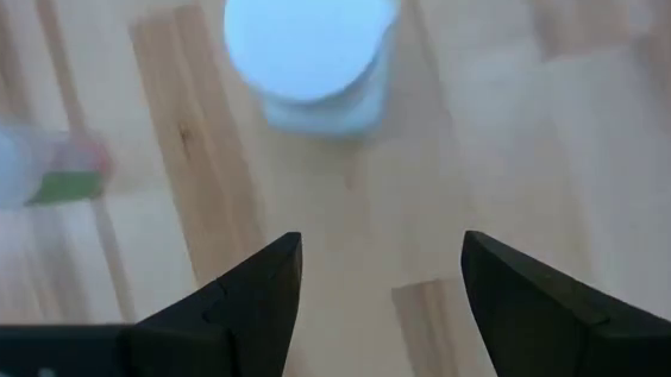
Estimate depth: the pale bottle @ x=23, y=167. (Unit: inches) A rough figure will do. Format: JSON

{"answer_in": 6}

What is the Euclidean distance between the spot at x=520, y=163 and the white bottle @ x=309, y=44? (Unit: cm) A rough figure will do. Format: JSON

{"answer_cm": 11}

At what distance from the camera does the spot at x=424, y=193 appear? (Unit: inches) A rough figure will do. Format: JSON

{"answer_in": 7}

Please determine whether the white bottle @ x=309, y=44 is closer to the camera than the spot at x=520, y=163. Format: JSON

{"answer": true}

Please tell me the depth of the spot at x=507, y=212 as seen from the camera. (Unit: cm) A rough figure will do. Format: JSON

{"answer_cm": 16}

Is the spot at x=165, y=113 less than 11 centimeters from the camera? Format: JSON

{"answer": false}

